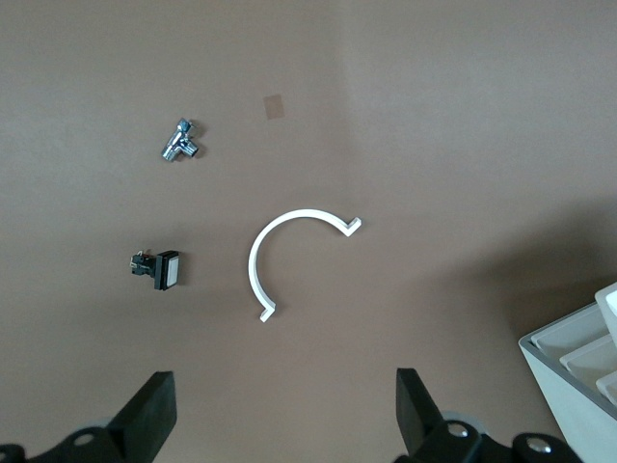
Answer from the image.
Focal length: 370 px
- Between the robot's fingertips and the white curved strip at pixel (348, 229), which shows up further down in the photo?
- the robot's fingertips
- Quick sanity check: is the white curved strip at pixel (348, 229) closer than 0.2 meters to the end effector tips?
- nope
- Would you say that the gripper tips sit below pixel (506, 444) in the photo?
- nope
